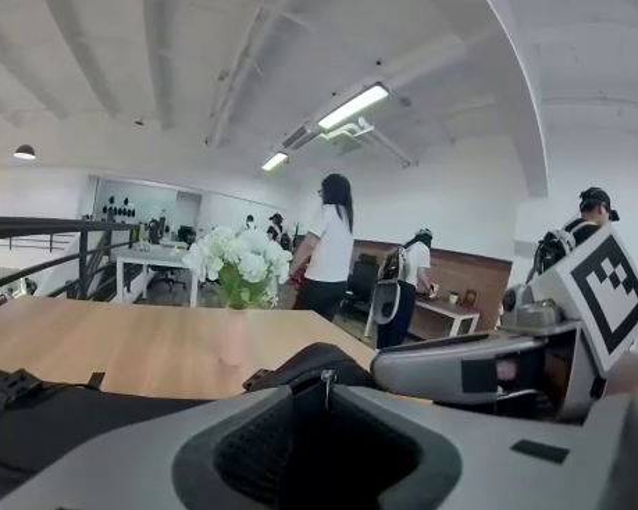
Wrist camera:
From the camera's point of view, is point (x=417, y=384) more than 7 centimetres away? Yes or no? yes
Check if point (x=300, y=346) is closer to camera than point (x=345, y=95). Yes or no? yes
Along the viewing direction, how far away is point (x=146, y=135)? 384.4 centimetres
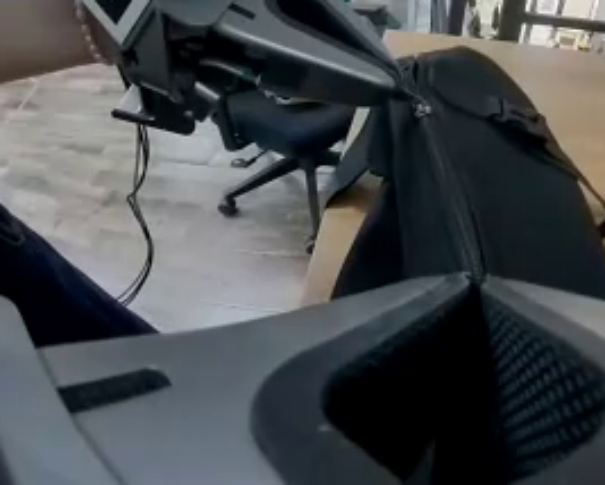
From the camera's point of view, is point (x=558, y=168) more than 10 centimetres away? Yes or no? yes
Check if point (x=286, y=293) is closer to camera than point (x=313, y=37). Yes or no? no
Along the viewing direction, how far away is point (x=483, y=100)? 21.3 centimetres
